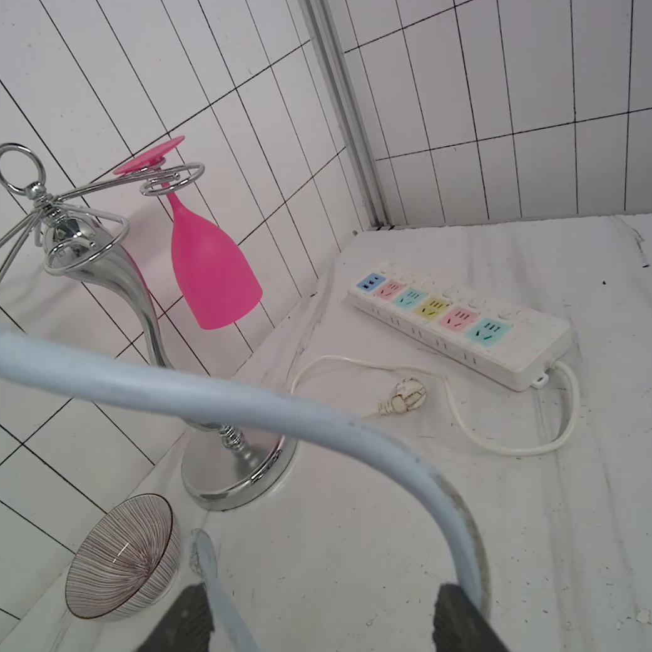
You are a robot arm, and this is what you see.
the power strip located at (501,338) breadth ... 8.3cm
